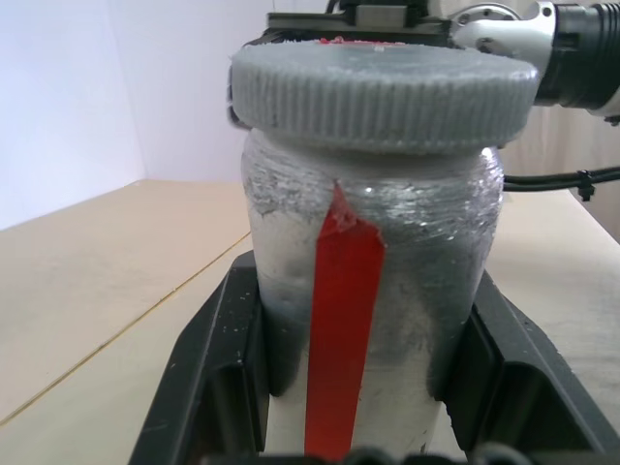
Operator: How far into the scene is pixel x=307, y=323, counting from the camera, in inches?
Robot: 2.5 inches
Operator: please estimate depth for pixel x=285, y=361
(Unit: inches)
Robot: 2.7 inches
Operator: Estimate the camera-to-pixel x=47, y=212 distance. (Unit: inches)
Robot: 22.4 inches
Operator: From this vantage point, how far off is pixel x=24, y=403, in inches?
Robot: 8.3 inches
